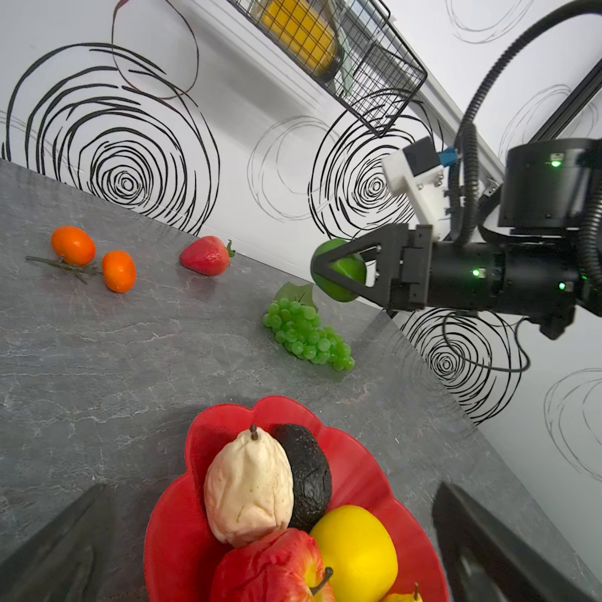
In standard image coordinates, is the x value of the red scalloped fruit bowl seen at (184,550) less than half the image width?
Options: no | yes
yes
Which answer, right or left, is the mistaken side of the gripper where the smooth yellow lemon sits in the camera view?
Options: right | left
left
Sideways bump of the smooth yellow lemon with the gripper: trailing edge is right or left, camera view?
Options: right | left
left
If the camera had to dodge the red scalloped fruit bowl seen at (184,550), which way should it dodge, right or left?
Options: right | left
right
